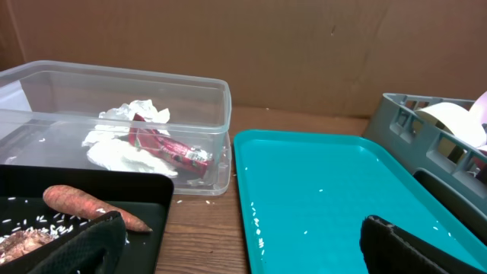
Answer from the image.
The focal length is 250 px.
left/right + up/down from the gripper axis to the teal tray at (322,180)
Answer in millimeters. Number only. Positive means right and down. [126, 164]
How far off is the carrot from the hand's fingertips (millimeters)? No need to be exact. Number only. 262
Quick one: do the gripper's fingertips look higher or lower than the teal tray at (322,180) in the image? lower
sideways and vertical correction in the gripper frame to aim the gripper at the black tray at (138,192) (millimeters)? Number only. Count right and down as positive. [-130, 123]
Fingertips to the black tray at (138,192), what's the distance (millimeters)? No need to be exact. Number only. 248
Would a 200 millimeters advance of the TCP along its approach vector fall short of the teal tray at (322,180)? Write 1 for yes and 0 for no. 1
